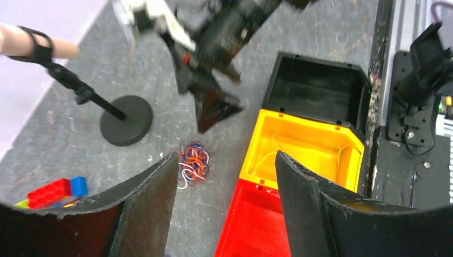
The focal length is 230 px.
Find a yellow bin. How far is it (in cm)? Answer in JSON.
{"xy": [321, 144], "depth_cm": 40.7}
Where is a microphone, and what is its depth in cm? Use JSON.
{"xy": [16, 42], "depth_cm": 26.1}
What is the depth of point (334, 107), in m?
0.448
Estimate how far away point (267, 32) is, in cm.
53.9
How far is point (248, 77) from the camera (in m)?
0.500
